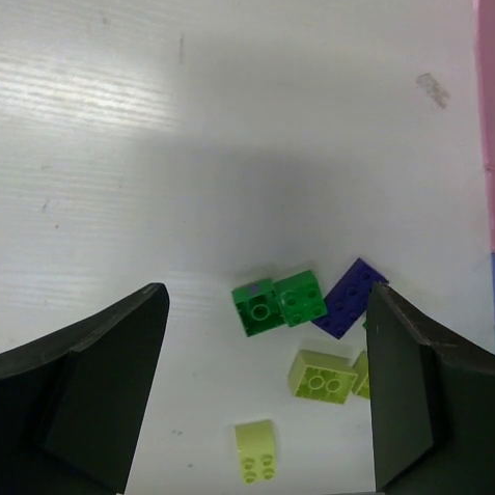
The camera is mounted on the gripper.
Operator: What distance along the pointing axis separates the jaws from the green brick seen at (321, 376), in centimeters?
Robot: around 4.9 cm
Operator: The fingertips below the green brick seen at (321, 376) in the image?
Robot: no
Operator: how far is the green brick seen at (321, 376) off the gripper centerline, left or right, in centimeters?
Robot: 4.8 cm to the right
